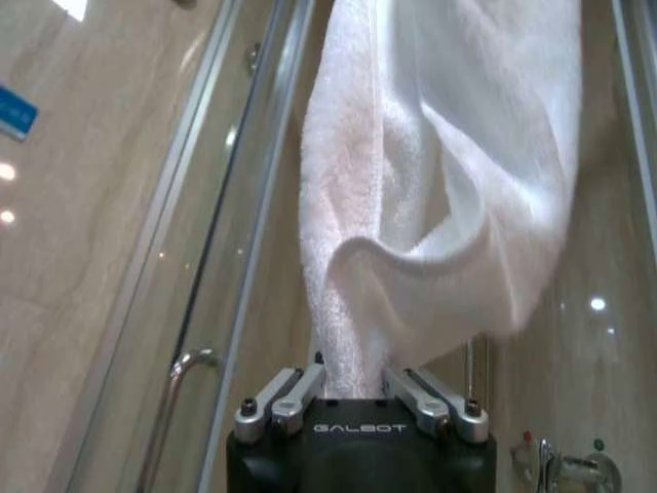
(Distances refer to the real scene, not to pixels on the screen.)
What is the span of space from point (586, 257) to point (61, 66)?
127.0cm

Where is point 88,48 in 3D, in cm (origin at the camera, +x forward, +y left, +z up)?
(74.9, 55.5, 34.0)

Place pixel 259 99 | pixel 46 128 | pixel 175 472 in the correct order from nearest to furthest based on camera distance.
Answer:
pixel 175 472
pixel 259 99
pixel 46 128

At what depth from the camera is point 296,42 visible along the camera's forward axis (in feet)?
1.77

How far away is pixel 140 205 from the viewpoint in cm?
76.9

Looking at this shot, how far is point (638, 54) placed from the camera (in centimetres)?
50.5

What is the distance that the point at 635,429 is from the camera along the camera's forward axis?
669mm

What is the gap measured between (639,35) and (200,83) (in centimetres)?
92.5

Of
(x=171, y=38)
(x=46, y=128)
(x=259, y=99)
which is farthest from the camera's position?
(x=171, y=38)

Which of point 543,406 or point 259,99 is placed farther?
point 543,406

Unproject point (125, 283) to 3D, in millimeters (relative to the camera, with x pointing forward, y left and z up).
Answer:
(699, 439, -56)

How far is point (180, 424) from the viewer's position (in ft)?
1.18

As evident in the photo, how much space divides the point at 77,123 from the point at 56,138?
0.05 meters

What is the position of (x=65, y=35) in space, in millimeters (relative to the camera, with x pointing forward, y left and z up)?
(724, 587, 350)

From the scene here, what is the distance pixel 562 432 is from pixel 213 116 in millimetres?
1035

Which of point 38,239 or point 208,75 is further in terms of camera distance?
point 208,75

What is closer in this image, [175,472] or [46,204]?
[175,472]

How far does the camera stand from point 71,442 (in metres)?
0.59

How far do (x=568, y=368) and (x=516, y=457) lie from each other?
201 mm

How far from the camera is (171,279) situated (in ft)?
2.45

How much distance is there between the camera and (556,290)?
2.796 ft

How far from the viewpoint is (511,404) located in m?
0.83

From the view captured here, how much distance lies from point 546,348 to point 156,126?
1.06 m
